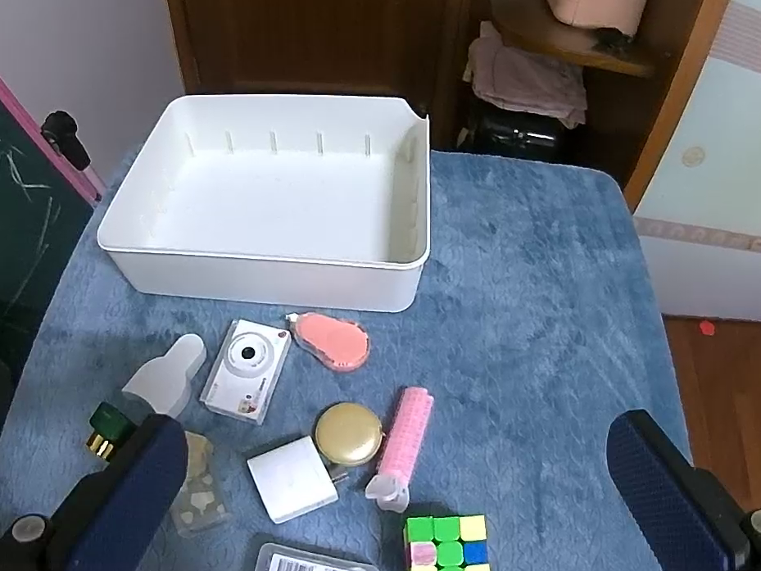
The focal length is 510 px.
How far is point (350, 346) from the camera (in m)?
0.439
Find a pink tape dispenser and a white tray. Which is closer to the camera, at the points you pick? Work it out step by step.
Pink tape dispenser: pixel (339, 344), depth ~ 43.8 cm
White tray: pixel (279, 200), depth ~ 56.4 cm
Comparison: 43.8 < 56.4
Answer: pink tape dispenser
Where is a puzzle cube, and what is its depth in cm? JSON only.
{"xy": [443, 547], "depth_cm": 30.4}
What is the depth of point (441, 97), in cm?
148.9
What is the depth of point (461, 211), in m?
0.565
